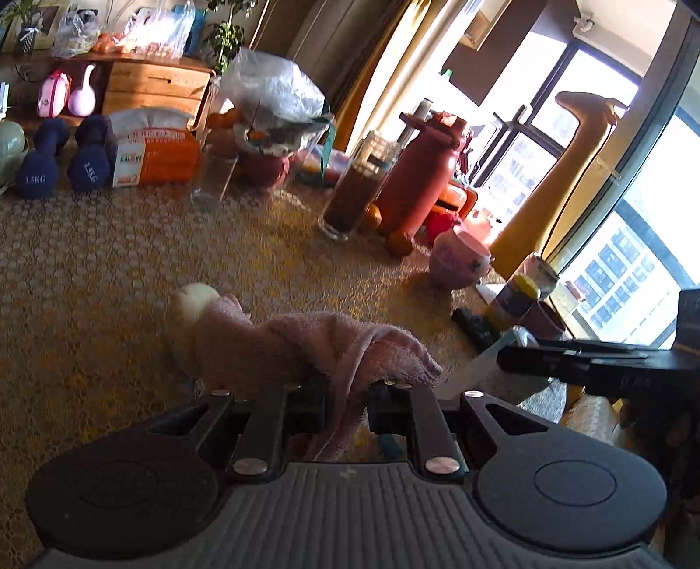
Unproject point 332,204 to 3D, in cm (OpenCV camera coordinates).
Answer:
(-2.0, -13.4, 49.4)

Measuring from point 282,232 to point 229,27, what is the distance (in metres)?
1.498

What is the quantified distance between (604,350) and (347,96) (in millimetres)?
1610

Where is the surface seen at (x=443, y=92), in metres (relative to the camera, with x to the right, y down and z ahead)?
(0.614, -1.257, 1.725)

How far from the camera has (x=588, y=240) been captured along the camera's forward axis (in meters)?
1.096

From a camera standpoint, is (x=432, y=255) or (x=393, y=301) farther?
(x=432, y=255)

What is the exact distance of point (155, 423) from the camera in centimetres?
7.0

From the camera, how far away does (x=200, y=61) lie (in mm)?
1268

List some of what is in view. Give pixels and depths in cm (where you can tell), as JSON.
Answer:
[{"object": "patterned tablecloth", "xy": [110, 285], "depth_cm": 25.5}, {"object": "pink towel", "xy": [306, 346]}]

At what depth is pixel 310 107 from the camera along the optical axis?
1.531 feet

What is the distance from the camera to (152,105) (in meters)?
1.139

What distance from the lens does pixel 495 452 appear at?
2.40 inches

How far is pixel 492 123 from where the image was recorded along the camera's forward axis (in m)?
2.337

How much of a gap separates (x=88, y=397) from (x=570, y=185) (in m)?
1.250

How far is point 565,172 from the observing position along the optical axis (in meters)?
0.869

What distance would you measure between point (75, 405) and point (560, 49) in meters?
3.517

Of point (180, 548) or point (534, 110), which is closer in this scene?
point (180, 548)

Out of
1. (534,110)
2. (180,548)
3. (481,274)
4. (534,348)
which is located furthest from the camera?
(534,110)
